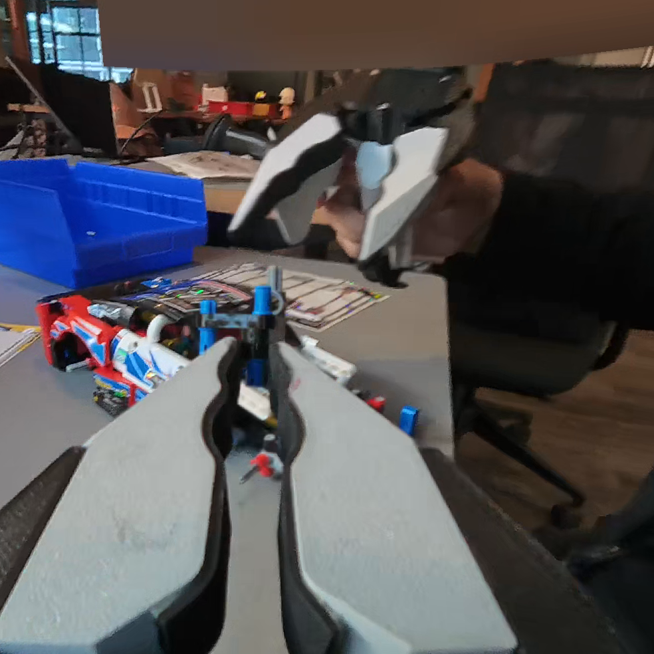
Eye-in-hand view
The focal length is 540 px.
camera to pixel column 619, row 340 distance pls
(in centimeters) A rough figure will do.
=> ~136 centimeters.
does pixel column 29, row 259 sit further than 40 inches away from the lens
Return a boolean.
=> False
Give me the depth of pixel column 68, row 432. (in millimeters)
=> ~304 millimeters.
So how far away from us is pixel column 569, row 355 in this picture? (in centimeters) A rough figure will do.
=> ~122 centimeters.
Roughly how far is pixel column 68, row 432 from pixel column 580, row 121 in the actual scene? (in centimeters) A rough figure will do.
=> ~147 centimeters.
